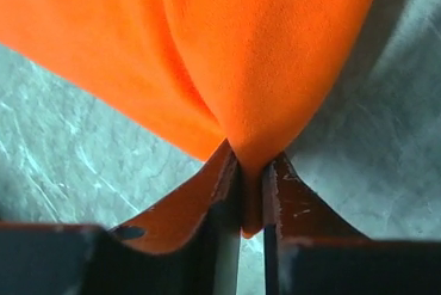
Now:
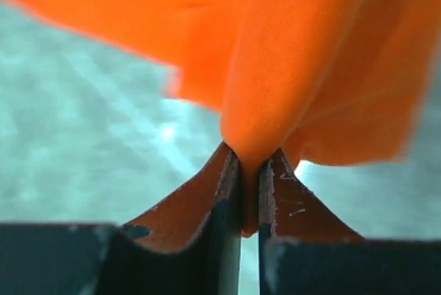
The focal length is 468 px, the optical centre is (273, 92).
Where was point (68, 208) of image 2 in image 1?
[27, 82]
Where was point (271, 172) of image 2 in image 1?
on the gripper
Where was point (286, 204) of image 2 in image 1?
on the gripper
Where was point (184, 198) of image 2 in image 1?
on the gripper
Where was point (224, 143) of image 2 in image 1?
on the gripper
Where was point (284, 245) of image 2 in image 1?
on the gripper
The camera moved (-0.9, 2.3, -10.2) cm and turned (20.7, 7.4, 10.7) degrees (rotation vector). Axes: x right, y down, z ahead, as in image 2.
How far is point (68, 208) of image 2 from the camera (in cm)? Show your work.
Same point in image 1: (27, 82)
Lens distortion: small
Corrected for the turn = (27, 82) rotated by (-20.7, -7.4, -10.7) degrees = (-62, 326)
Shift in x = -62 - 68 = -130 px
Pixels from centre = -62 - 273 = -335 px
Depth = (focal length * move right - pixels from centre * move ahead) / shift = (468 * (-0.9) - (-335) * (-10.2)) / (-130) = (-421.2 - 3417) / (-130) = -3838.2 / (-130) = 29.5 cm
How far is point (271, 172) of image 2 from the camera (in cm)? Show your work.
Same point in image 1: it moves with the camera, so can't triangulate
Depth by eye ≈ 11.1 cm
